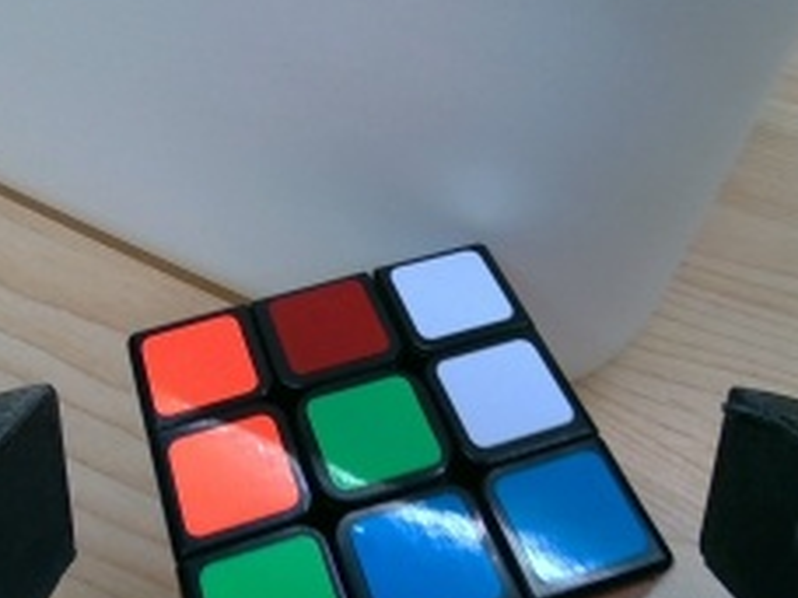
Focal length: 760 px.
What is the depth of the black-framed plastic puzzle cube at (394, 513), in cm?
9.3
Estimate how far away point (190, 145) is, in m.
0.138
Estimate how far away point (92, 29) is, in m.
0.128
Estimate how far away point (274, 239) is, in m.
0.145
